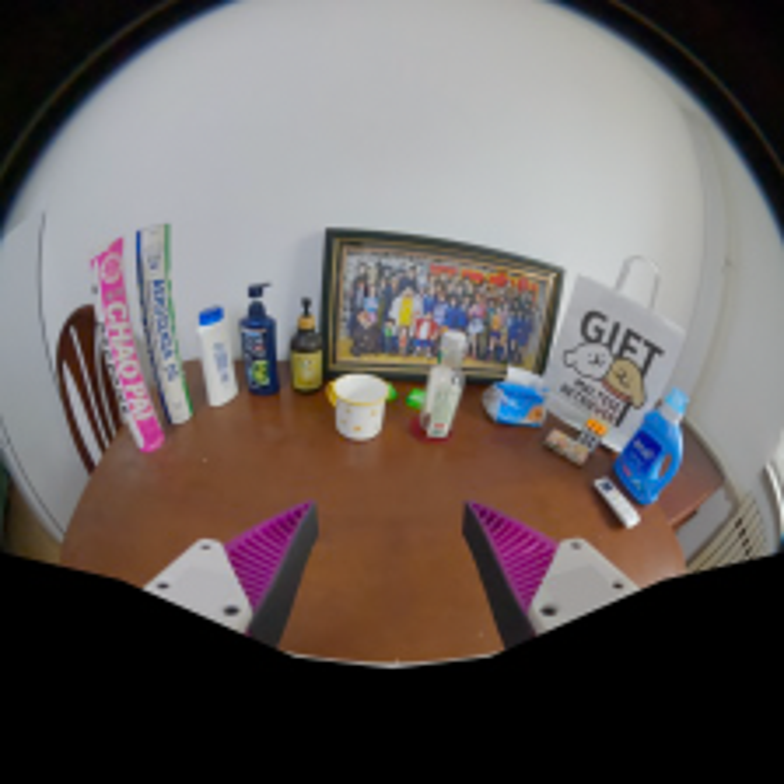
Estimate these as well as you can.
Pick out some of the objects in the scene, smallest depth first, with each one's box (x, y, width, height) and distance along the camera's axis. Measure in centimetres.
1. white remote control: [595, 476, 45, 52]; 47.7 cm
2. white bottle: [196, 308, 42, 98]; 49.3 cm
3. white cup: [326, 374, 62, 67]; 49.5 cm
4. white bottle: [420, 329, 46, 109]; 49.9 cm
5. white gift bag: [542, 256, 144, 196]; 54.7 cm
6. dark blue pump bottle: [238, 284, 42, 112]; 56.9 cm
7. brown pump bottle: [290, 298, 32, 94]; 58.7 cm
8. blue tissue pack: [483, 382, 63, 45]; 62.8 cm
9. framed group photo: [322, 228, 242, 154]; 66.5 cm

